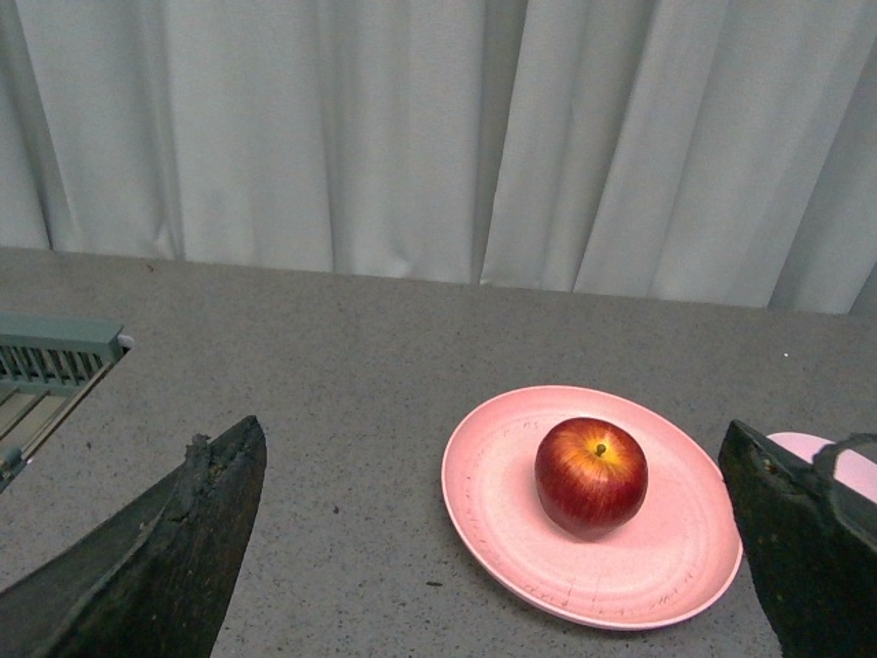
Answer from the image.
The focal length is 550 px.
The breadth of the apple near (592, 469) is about 0.080 m.
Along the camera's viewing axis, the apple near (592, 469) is 0.370 m out.
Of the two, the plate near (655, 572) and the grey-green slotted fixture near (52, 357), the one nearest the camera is the plate.
